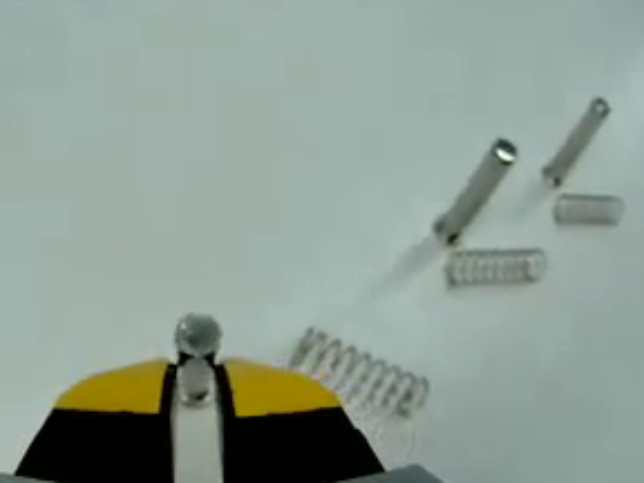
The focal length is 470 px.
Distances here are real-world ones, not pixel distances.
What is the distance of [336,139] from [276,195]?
50mm

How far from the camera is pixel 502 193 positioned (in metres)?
0.25

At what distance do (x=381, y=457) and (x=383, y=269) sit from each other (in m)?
0.08

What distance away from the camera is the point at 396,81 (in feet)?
0.92

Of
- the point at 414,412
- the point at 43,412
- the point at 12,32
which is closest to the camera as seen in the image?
the point at 43,412

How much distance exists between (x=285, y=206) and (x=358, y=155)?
52 millimetres

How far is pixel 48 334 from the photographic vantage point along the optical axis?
153 mm

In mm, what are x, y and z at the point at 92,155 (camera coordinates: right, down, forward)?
(-106, -38, 199)

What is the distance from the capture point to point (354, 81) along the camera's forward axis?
0.27 metres

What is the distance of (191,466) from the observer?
0.15 metres

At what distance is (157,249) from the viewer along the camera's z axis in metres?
0.18

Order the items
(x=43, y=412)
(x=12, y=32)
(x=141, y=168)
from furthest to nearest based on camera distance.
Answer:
1. (x=12, y=32)
2. (x=141, y=168)
3. (x=43, y=412)

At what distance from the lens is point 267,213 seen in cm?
20.6

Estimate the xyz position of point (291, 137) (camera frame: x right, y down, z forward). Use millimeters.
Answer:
(-15, -52, 234)

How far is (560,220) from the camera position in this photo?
0.808 ft

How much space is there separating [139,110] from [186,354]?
6.13 inches

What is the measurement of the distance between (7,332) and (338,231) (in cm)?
14.3

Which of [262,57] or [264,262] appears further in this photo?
[262,57]

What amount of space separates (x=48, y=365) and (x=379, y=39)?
275 mm

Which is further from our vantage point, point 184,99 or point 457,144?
point 457,144

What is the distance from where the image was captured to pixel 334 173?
22.7 centimetres

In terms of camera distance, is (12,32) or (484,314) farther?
(12,32)

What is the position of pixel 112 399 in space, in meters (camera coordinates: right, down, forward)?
(-0.039, 0.033, 0.085)
